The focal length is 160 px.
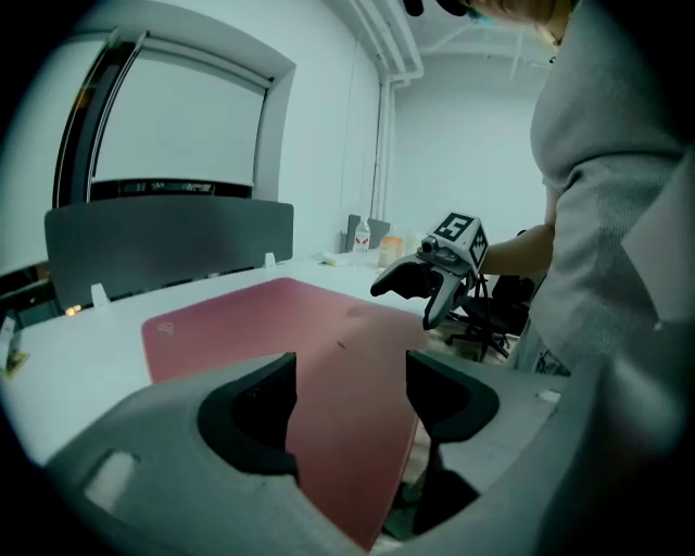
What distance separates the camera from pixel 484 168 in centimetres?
114.7

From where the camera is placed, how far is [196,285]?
1.207 ft

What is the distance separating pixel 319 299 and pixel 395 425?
293 mm

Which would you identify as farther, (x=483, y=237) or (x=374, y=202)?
(x=374, y=202)

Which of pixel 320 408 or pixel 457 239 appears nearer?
pixel 320 408

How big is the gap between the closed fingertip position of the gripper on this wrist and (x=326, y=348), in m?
0.133

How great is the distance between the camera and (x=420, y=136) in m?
1.315

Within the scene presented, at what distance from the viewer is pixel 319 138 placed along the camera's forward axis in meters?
0.721

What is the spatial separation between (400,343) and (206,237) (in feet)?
1.791

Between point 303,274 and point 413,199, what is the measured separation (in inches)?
58.44

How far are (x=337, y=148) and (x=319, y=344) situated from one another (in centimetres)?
109.0

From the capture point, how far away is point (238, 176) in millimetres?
597

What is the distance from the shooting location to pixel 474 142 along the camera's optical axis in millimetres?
1114

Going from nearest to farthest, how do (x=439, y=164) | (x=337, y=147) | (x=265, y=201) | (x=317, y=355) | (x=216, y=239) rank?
(x=317, y=355) → (x=216, y=239) → (x=265, y=201) → (x=337, y=147) → (x=439, y=164)

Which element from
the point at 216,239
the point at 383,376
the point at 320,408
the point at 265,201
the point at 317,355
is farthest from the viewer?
the point at 265,201

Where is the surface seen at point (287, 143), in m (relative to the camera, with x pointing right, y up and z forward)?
(-0.262, 0.571, 0.573)

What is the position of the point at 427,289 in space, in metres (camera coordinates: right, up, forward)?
(0.148, -0.026, 0.289)

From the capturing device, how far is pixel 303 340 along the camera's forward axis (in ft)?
0.774

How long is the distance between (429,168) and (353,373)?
1873 millimetres

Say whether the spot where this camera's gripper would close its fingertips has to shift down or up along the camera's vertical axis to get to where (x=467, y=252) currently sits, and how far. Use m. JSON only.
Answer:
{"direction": "up", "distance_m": 0.087}

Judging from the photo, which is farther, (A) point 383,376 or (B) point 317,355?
(B) point 317,355

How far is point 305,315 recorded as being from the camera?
30.6 centimetres

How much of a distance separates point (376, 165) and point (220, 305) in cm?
163.4

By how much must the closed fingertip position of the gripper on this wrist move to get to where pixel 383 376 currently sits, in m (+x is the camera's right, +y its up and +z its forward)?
(0.037, -0.072, 0.073)

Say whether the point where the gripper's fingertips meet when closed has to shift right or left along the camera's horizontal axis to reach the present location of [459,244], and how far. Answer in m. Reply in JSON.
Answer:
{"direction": "right", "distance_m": 0.155}

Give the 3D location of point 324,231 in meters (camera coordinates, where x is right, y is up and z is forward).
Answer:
(-0.140, 0.260, 0.947)

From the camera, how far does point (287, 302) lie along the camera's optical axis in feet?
1.140
